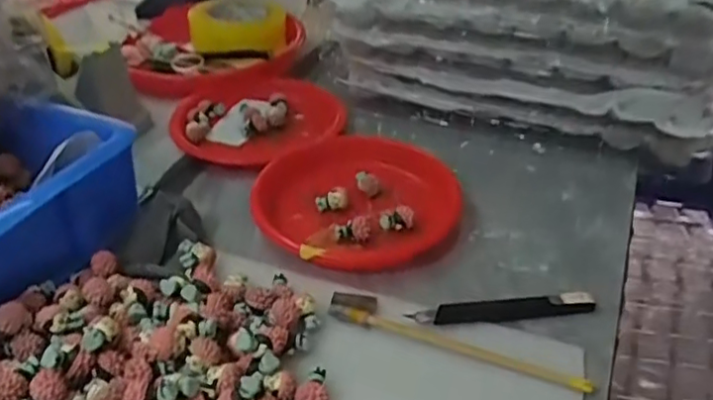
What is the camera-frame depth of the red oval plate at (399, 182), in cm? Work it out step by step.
Edges: (250, 196), (462, 209)
Physical span parallel to the image plane ~ 18.4 cm
Span in the image = sqrt((462 - 250)**2 + (209 - 196)**2) = 212 px
Focal length ~ 620 px
Distance from the camera = focal length * physical span / span in the image = 620 * 18.4 / 212 = 53.8 cm
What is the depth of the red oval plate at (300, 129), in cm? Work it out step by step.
Edges: (171, 139), (345, 107)
Physical span parallel to the image plane ~ 18.7 cm
Span in the image = sqrt((345 - 171)**2 + (139 - 107)**2) = 177 px
Distance from the camera = focal length * physical span / span in the image = 620 * 18.7 / 177 = 65.5 cm
